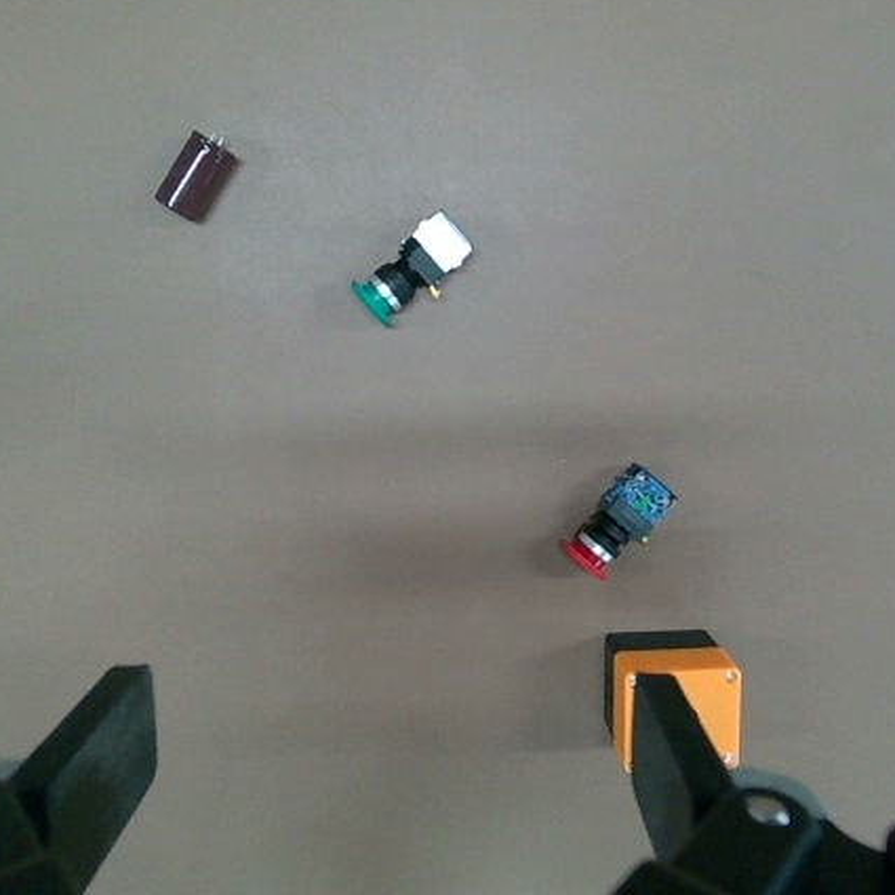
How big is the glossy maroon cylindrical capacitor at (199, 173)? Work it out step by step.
True span ≈ 5.3 cm
Opposite edges: (174, 212), (220, 142)
Span in the image = sqrt((220 - 174)^2 + (212 - 142)^2) = 84 px
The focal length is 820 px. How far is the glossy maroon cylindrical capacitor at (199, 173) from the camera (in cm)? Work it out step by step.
Distance = focal length * true span / span in the image = 820 * 5.3 / 84 = 51.7 cm
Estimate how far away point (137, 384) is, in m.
0.554
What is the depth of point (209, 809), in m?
0.596
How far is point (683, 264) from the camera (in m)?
0.554
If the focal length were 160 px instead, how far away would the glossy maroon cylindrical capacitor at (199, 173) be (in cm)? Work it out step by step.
Distance = focal length * true span / span in the image = 160 * 5.3 / 84 = 10.1 cm
